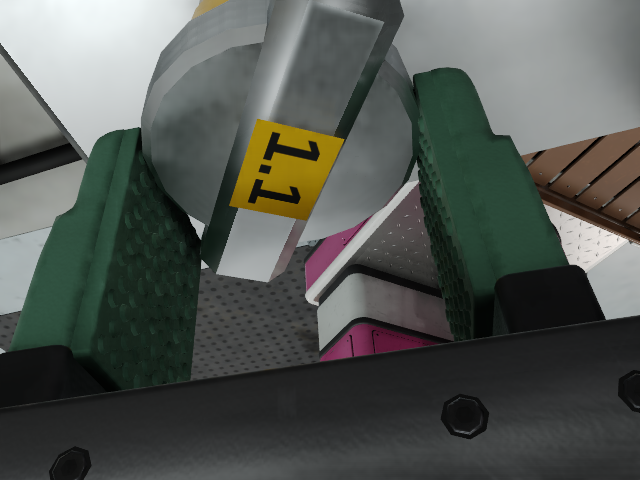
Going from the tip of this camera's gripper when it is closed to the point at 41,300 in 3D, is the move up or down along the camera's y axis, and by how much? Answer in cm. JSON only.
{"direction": "down", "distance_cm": 2.5}

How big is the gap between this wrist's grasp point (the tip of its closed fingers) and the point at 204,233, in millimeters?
25

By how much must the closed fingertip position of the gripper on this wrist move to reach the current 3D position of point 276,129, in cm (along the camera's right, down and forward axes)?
(-0.2, -0.4, -2.6)

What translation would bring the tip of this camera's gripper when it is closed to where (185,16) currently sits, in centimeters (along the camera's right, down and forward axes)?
(-2.9, -4.3, 2.6)

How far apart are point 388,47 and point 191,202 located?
0.051m

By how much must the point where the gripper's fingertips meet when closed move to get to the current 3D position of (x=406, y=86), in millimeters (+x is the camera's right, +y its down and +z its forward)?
(21, -12, -24)

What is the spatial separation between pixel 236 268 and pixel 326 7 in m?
0.063

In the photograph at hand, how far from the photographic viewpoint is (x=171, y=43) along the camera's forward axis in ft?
0.352

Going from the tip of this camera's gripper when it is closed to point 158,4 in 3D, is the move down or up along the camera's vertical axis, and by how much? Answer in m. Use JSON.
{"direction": "up", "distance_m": 0.045}

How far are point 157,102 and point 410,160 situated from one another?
0.049 meters

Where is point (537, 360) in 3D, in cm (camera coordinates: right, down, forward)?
(2.3, 1.3, 6.4)

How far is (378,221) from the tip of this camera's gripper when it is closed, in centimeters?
105.9

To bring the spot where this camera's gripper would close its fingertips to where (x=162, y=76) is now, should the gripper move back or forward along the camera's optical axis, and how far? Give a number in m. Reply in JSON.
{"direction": "back", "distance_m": 0.028}

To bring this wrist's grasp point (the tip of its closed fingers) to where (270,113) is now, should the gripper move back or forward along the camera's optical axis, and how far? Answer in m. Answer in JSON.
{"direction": "back", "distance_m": 0.028}

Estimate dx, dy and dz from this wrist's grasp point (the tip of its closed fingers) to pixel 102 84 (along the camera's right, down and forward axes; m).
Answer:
(-0.056, -0.029, 0.040)

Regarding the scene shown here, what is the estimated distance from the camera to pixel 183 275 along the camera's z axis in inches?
5.07

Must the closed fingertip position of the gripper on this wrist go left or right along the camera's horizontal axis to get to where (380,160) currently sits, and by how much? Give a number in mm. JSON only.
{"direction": "right", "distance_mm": 17}

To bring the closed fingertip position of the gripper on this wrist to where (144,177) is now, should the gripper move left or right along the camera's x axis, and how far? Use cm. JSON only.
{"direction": "left", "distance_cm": 2.8}

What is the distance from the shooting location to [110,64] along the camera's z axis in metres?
0.165

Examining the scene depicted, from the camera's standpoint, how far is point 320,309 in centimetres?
132.7
